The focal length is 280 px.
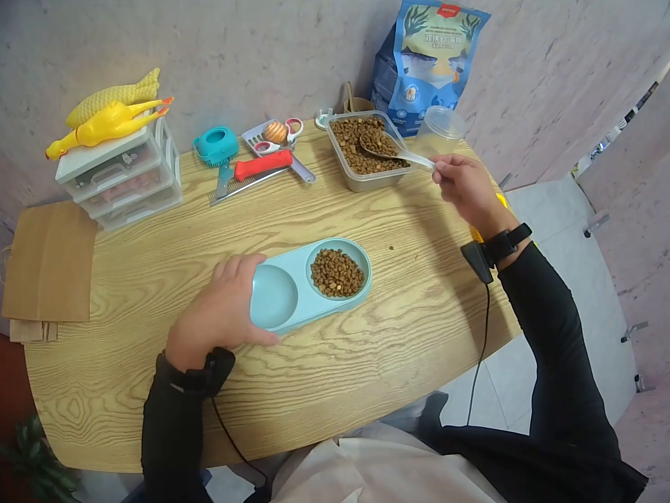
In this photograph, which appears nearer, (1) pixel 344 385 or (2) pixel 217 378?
(2) pixel 217 378

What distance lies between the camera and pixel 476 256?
38.3 cm

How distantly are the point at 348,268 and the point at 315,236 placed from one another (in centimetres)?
8.6

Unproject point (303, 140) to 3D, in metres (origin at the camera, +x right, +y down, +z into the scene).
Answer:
(-0.069, -0.233, 0.551)

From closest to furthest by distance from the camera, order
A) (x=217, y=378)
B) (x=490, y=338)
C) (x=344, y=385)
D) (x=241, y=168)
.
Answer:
(x=217, y=378) → (x=344, y=385) → (x=490, y=338) → (x=241, y=168)

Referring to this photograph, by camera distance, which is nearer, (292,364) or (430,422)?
(292,364)

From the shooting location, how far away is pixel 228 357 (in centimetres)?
33.5

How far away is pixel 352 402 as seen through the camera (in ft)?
1.22

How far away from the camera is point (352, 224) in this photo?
48.2cm

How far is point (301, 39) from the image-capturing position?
1.272 feet

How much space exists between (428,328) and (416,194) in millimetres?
258

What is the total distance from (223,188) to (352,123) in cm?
28.0

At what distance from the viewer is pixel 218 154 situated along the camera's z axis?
0.48 meters

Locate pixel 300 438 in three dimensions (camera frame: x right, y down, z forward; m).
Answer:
(-0.054, 0.280, 0.346)

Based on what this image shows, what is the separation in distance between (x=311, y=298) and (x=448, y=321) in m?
0.23

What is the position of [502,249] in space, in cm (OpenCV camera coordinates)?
(24.5, -0.2, 35.3)

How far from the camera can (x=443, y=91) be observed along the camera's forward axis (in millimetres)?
482

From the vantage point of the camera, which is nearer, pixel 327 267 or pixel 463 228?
pixel 327 267

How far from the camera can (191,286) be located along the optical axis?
1.363ft

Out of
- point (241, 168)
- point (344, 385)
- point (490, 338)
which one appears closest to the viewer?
point (344, 385)

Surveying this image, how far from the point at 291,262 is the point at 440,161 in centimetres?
29.3

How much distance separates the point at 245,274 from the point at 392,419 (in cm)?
38.9

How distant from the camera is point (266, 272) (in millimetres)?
412
